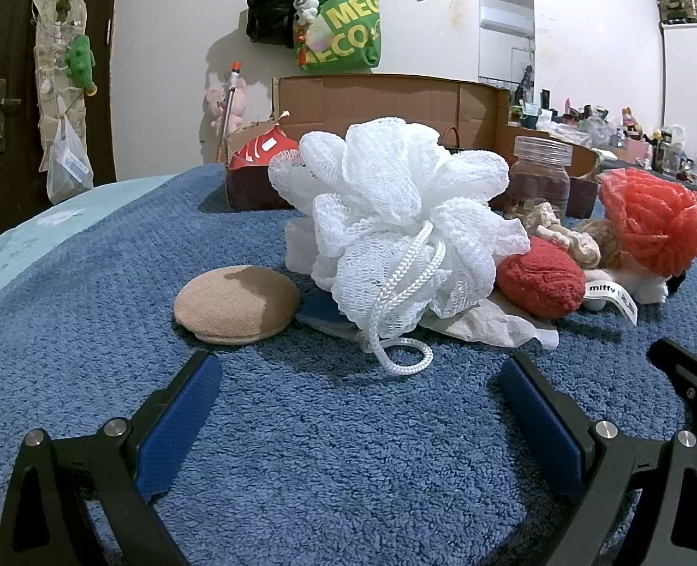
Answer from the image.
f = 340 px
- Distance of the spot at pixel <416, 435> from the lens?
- 8.7 cm.
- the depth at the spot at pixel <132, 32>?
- 100.1 cm.
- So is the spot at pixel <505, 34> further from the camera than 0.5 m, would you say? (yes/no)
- Yes.
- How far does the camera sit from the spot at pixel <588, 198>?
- 26.4 cm.
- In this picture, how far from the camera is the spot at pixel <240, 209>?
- 27.4 cm.
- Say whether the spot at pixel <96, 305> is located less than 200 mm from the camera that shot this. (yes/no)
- Yes.
